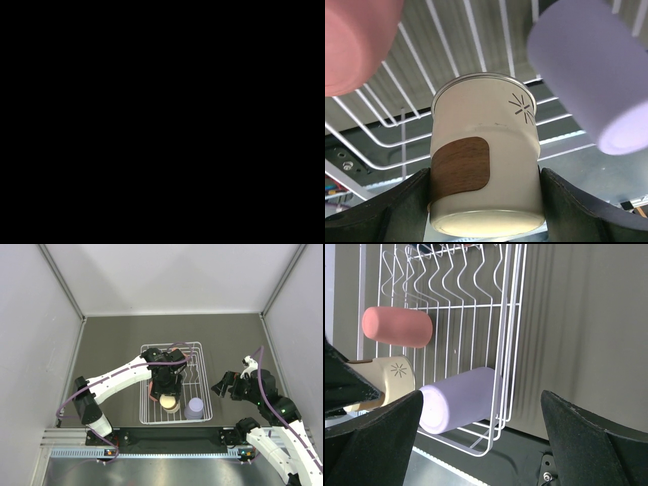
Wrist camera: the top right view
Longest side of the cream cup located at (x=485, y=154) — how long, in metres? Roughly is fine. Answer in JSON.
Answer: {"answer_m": 0.10}
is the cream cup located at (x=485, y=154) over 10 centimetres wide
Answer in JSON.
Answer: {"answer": false}
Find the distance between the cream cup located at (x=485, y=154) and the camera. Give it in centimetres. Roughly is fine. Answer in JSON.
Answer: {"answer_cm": 12}
